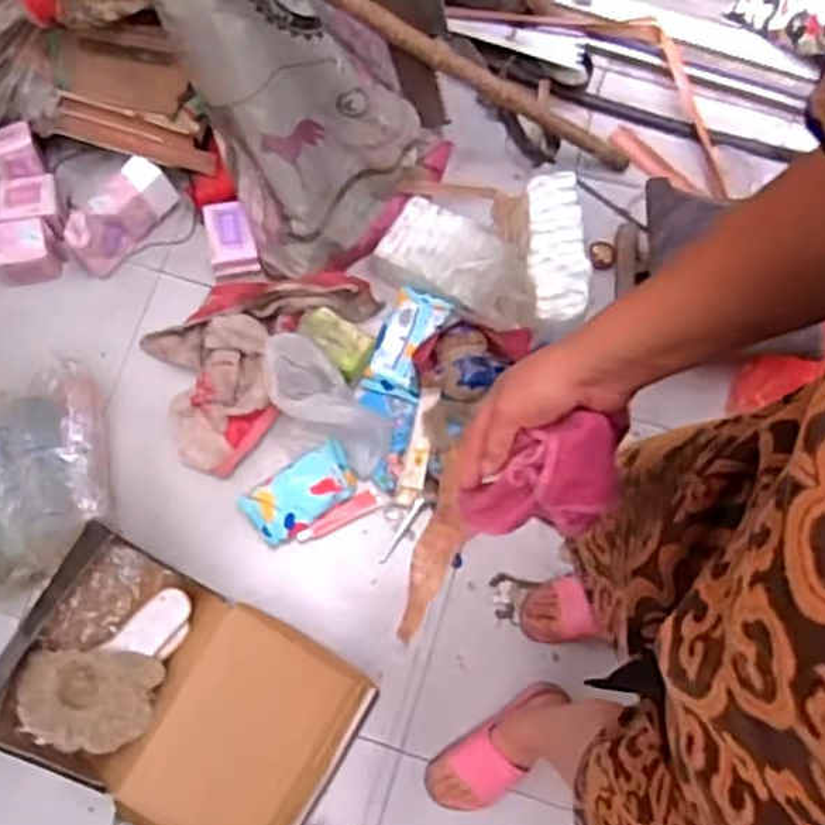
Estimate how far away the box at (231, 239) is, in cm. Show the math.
Endpoints: (224, 201), (237, 276)
True span ≈ 11.9 cm
Span in pixels = √((237 − 224)² + (276 − 201)²) = 76 px
Focal length ≈ 840 px
Distance from the camera = focal length × true span / span in pixels = 840 × 11.9 / 76 = 131.5 cm
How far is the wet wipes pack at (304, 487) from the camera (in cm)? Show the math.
Endpoints: (253, 528), (347, 461)
True span ≈ 17.7 cm
Span in pixels = √((347 − 253)² + (528 − 461)²) = 115 px
Distance from the camera = focal length × true span / span in pixels = 840 × 17.7 / 115 = 129.3 cm
